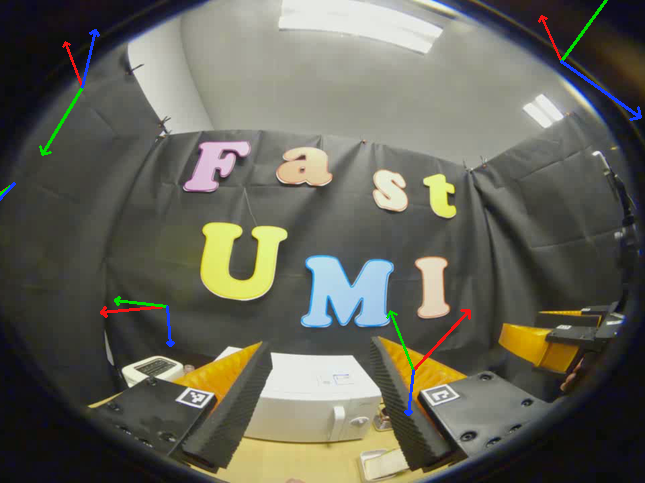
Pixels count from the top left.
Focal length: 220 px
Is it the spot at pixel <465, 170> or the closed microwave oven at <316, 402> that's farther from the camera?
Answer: the spot at pixel <465, 170>
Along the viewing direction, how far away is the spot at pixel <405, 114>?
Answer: 172.2 centimetres
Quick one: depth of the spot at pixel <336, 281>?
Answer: 81.3 centimetres
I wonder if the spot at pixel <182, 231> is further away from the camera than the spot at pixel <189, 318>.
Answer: yep
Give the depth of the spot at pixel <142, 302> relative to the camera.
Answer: 60.0 centimetres
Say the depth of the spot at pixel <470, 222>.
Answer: 95.5 centimetres
